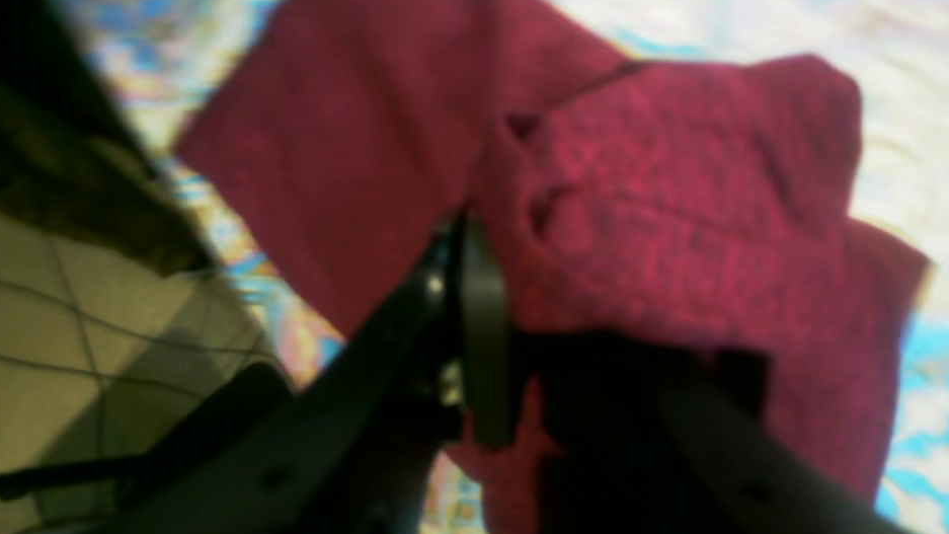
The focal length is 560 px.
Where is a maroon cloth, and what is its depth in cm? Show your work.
Pixel: (423, 99)
Endpoints: (233, 75), (914, 291)
Span in pixels = sqrt((914 - 233)^2 + (291 - 75)^2) = 714 px
Real span: about 30.0 cm
Depth = focal length * real span / span in pixels = 560 * 30.0 / 714 = 23.5 cm
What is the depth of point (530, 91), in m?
0.229
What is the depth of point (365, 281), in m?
0.236
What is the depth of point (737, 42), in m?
0.211
